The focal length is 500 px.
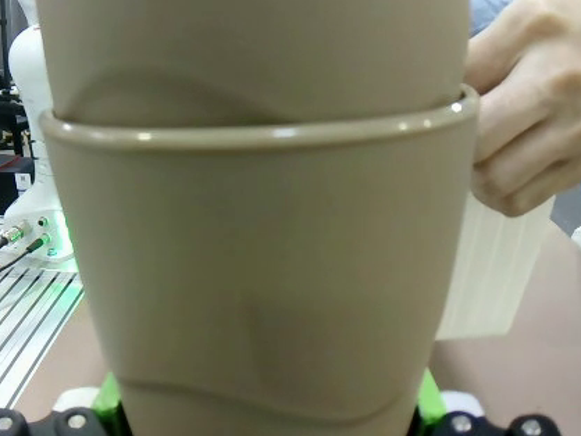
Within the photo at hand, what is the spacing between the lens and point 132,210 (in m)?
0.063

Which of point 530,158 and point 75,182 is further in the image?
point 530,158

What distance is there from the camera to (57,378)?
34.8cm

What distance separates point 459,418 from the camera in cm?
9.7

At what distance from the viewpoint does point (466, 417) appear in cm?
9.7

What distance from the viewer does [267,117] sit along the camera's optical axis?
0.058 meters

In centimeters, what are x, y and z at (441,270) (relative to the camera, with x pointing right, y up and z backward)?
(2.5, -0.9, -7.9)

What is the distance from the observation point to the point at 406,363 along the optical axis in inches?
3.29

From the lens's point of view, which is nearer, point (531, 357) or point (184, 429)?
point (184, 429)

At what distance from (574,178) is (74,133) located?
0.672ft

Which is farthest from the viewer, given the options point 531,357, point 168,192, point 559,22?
point 531,357

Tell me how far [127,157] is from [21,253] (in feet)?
2.642

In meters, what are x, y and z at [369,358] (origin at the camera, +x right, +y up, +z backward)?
(0.013, -0.022, -0.077)

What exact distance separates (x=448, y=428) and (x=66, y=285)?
2.435ft

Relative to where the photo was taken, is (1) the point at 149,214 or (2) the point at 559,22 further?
(2) the point at 559,22

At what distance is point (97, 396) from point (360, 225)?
75mm

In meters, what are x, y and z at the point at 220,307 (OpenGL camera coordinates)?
(-0.010, -0.012, -0.068)

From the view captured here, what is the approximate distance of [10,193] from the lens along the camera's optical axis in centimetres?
197.6

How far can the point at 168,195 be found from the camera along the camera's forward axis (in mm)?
60

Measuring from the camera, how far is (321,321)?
0.070m

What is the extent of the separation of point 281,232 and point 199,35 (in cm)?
2.6

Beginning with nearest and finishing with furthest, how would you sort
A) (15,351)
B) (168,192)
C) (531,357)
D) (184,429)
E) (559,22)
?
1. (168,192)
2. (184,429)
3. (559,22)
4. (531,357)
5. (15,351)

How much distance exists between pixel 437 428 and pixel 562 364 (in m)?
0.371
